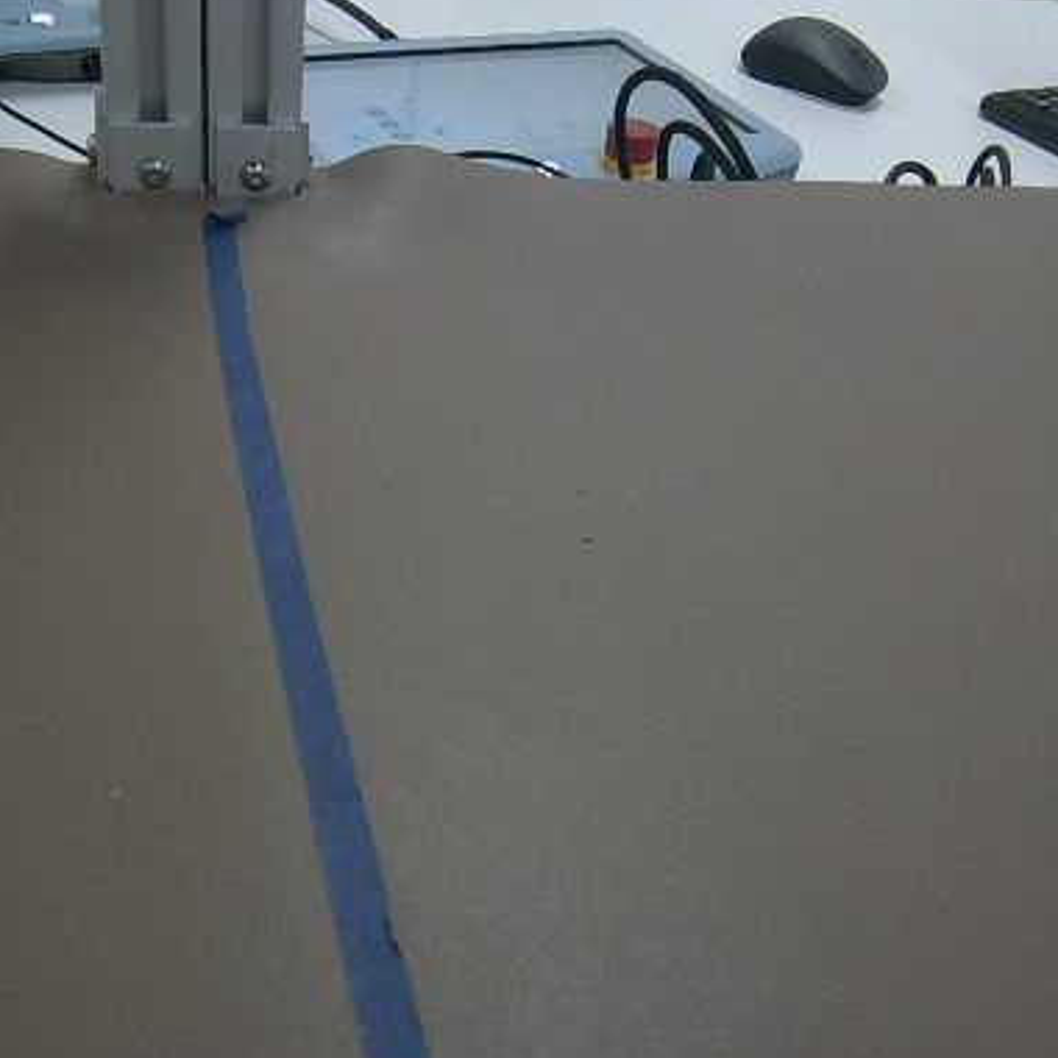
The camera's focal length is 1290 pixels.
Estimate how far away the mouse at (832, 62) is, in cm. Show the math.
Actual size ≈ 9.7 cm
Endpoints: (751, 38), (887, 79)
Size in the image = √((887 − 751)² + (79 − 38)²) = 142 px
Depth = focal length × actual size / size in the image = 1290 × 9.7 / 142 = 88.1 cm
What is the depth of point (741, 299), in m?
0.422
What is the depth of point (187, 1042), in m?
0.203
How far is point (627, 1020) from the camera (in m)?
0.214
